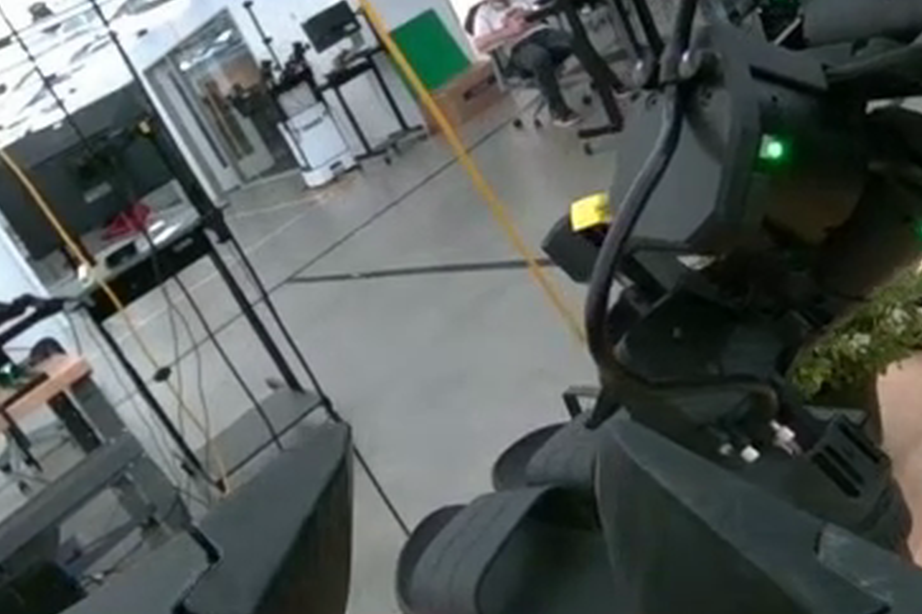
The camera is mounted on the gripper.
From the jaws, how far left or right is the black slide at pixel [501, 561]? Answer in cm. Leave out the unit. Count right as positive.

+4.5

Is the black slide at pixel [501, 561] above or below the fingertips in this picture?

below

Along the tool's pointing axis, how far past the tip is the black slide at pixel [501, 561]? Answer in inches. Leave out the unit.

10.0

